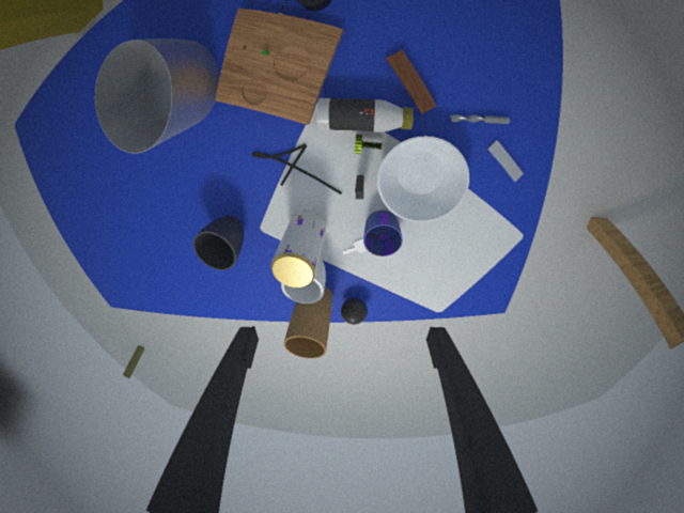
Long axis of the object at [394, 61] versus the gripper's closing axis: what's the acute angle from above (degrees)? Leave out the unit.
55
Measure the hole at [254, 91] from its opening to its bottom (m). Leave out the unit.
0.005
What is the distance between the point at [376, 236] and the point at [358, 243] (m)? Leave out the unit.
0.036
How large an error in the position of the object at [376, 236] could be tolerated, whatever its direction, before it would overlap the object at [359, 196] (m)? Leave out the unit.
0.051
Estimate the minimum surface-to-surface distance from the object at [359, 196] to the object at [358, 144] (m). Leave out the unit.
0.039
